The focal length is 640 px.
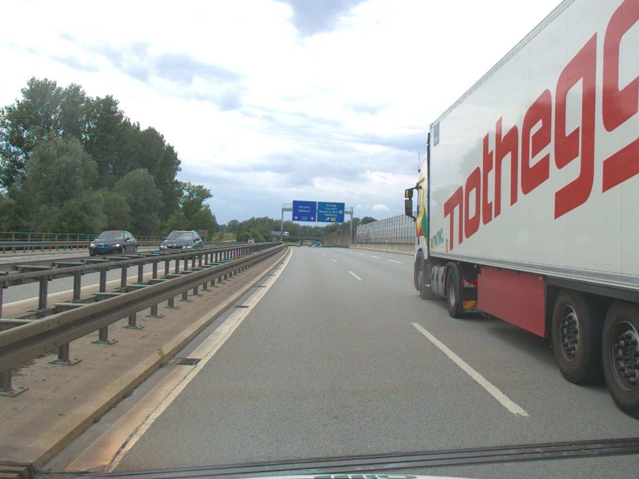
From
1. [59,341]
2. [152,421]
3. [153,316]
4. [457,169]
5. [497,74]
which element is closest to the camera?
[152,421]

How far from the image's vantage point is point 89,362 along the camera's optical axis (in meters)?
7.26

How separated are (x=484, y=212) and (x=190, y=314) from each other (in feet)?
18.5

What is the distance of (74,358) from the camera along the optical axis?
7.36 m

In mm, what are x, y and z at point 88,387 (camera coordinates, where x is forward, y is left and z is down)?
(6231, 2216, 1357)

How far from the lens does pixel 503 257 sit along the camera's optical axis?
921cm

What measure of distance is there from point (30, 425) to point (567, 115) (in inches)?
228

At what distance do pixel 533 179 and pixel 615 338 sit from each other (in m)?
2.47

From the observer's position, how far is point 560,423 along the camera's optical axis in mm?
5440

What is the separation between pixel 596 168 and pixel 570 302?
5.15 ft

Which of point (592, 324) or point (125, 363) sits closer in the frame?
point (592, 324)

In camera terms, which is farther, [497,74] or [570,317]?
[497,74]

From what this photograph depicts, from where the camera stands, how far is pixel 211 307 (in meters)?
13.4

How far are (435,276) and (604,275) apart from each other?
28.3 feet

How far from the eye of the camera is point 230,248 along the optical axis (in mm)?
31127

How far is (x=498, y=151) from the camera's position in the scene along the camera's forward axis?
30.6 feet

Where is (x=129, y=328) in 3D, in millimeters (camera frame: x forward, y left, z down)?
(9558, 2788, 1254)

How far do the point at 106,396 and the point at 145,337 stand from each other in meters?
3.25

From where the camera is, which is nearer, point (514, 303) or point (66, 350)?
point (66, 350)

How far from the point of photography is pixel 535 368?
7.78 metres

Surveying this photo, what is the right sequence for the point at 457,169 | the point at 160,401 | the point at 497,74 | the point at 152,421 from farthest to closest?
the point at 457,169
the point at 497,74
the point at 160,401
the point at 152,421

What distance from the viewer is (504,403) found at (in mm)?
6048

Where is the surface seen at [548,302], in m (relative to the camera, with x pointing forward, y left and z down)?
(7.63, -2.73, 0.71)
